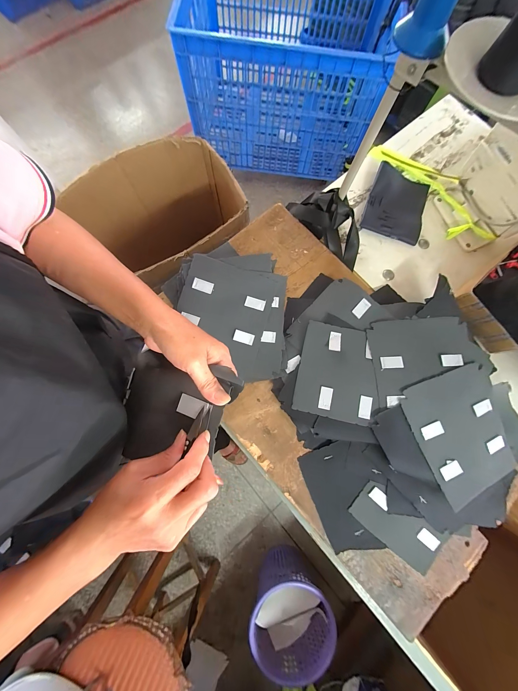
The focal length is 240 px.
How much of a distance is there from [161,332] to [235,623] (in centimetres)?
154.5

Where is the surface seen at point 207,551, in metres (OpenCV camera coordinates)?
(-0.236, 0.940, 1.099)

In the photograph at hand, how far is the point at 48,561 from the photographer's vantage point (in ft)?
0.641

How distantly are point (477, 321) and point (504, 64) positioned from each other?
375mm

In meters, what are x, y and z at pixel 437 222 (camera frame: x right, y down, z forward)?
(0.400, -0.275, 0.541)

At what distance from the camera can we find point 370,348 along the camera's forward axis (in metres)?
0.435

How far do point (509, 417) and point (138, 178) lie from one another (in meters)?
1.219

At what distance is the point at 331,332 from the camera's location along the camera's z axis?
44.1 cm

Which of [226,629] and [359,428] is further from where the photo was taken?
[226,629]

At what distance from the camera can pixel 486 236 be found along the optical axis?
51.7 cm

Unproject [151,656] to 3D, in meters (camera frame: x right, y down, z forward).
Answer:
(-0.230, 0.665, 0.515)

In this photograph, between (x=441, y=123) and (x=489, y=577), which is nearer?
(x=441, y=123)

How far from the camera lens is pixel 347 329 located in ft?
1.457

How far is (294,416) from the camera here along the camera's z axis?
0.419m

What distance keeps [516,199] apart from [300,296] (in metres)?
0.424

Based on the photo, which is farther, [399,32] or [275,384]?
[275,384]

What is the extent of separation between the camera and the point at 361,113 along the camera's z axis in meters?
1.015

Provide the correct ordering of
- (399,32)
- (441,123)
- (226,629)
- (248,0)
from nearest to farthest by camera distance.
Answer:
(399,32)
(441,123)
(226,629)
(248,0)

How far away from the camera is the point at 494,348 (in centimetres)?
46.2

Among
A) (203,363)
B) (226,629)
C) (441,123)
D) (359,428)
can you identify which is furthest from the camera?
(226,629)

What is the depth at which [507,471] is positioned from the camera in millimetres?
427

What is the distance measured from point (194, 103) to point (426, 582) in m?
1.888

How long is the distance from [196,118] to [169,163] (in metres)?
0.790
